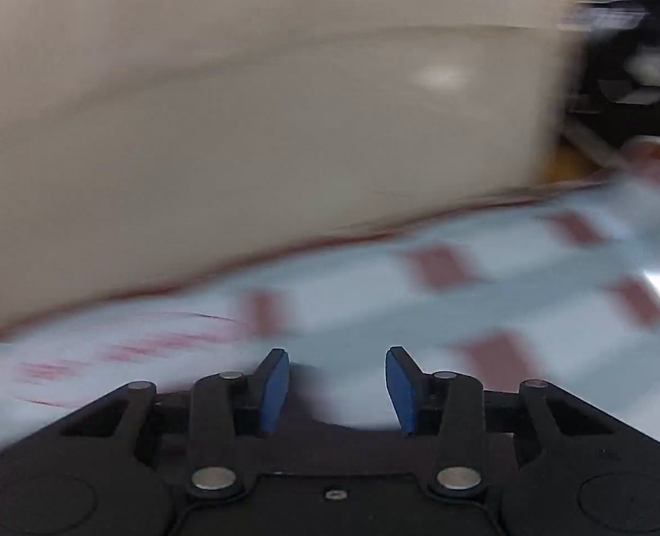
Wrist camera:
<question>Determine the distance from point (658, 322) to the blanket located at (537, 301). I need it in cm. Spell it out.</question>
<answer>Eighteen centimetres.</answer>
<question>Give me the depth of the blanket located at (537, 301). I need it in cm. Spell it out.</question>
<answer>Forty-three centimetres.</answer>
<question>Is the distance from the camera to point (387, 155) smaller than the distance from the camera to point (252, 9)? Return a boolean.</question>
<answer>False</answer>
